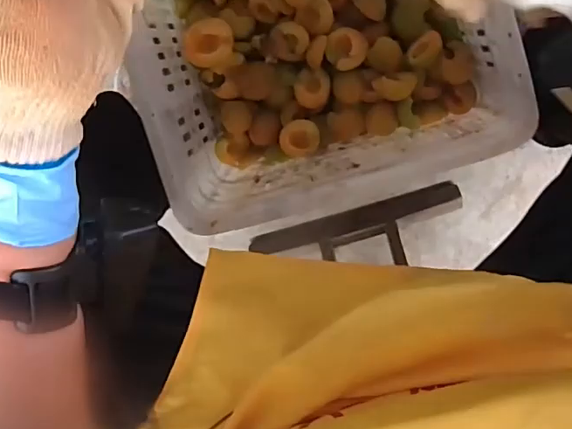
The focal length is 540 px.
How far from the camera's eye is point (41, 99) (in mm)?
190

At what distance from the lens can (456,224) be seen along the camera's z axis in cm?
79.8

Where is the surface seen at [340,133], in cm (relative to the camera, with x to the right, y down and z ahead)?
(6.3, -9.2, 61.2)

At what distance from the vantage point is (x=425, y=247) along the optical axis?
80.1cm

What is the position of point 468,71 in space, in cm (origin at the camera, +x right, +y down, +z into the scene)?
(20.6, -15.2, 56.2)

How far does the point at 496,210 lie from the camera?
80.5 centimetres

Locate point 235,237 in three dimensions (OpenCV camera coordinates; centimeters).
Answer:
(-7.5, 3.5, 81.0)

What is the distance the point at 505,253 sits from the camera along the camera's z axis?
457 millimetres

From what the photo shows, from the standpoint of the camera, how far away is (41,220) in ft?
0.724

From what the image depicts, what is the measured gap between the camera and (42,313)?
236mm

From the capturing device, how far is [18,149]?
200 millimetres

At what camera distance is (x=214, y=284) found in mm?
376
